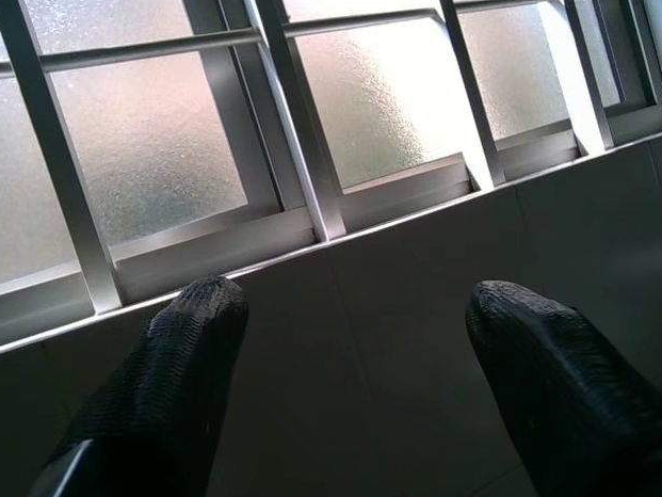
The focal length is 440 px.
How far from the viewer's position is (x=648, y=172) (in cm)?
53.3

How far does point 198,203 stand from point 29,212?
139mm

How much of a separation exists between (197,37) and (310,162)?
177 mm

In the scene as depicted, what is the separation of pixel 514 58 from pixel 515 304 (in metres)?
0.642

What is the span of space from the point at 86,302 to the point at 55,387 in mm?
99

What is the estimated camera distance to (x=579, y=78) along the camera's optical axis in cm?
63.4

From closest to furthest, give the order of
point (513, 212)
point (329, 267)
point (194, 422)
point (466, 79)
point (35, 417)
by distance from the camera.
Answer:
1. point (194, 422)
2. point (35, 417)
3. point (329, 267)
4. point (513, 212)
5. point (466, 79)

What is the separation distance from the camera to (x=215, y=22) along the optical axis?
0.470 meters

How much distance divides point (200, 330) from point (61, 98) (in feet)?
1.359

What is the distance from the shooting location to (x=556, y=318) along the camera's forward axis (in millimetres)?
74

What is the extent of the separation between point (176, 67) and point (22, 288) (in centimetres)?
25.0

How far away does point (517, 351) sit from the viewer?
0.251 ft

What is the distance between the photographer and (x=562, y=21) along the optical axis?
2.098 feet

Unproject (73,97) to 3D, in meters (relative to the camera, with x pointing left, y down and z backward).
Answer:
(0.234, -0.137, -0.393)

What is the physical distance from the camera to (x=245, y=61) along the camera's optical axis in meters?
0.459

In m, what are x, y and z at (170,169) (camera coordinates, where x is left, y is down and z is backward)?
(0.155, -0.076, -0.418)

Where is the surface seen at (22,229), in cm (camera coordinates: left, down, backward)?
(25.8, -1.6, -36.1)

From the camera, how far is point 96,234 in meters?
0.367

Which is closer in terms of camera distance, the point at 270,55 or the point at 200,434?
the point at 200,434

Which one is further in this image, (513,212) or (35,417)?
(513,212)

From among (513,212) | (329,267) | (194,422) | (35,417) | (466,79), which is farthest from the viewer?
(466,79)

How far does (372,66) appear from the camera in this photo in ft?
1.713

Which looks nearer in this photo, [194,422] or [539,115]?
[194,422]
